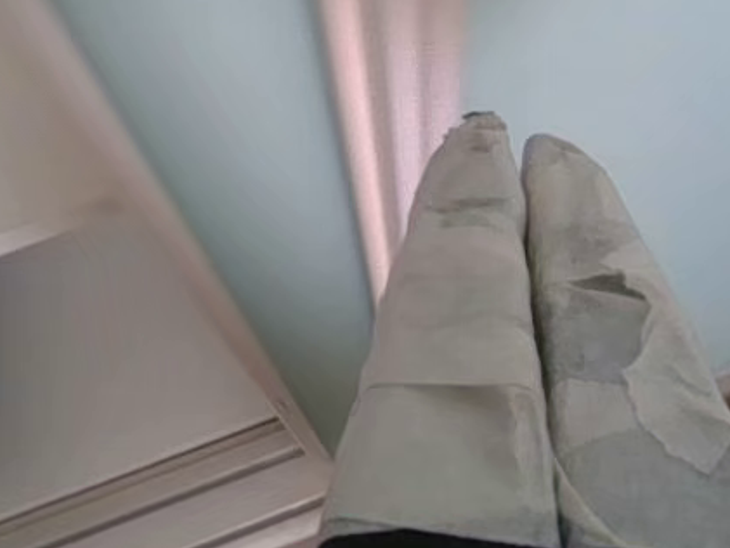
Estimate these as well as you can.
What distance is the spot at pixel (158, 446) from the camera at? Use millimeters. A rough figure will do. Use a full sentence.
Along the camera's viewing axis, the spot at pixel (158, 446) is 886 millimetres out.
What distance is the spot at pixel (61, 304) from the camera at? Use millimeters. A rough figure will do. Use a full sentence.
Along the camera's viewing axis, the spot at pixel (61, 304) is 911 millimetres out.
What distance is the spot at pixel (217, 474) from the camera at? Use millimeters. A rough figure will do. Use a full sentence.
Along the camera's viewing axis, the spot at pixel (217, 474) is 889 millimetres out.
